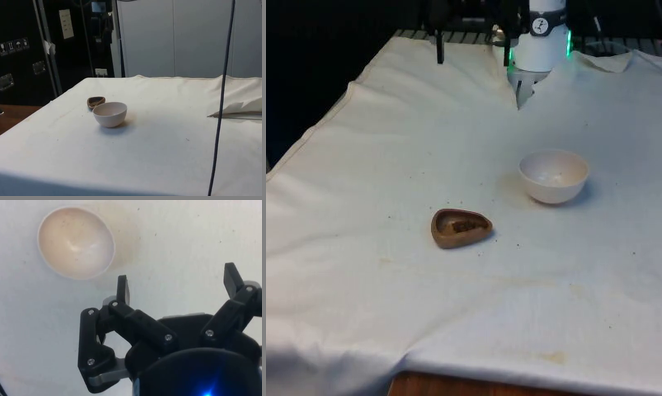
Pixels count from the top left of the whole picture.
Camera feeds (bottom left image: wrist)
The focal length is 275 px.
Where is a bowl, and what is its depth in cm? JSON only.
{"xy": [75, 242], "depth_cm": 48.3}
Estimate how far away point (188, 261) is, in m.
0.512
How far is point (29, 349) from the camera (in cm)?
65.4
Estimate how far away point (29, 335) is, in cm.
62.5
